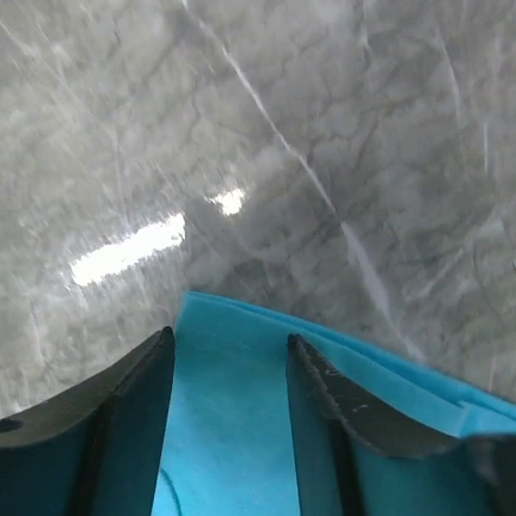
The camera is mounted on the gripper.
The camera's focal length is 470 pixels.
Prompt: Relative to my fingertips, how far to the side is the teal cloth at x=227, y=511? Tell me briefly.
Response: 0.1cm to the left, roughly.

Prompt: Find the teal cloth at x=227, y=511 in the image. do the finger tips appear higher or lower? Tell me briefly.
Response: In the image, the finger tips appear higher than the teal cloth at x=227, y=511.

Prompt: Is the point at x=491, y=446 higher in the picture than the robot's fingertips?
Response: No.

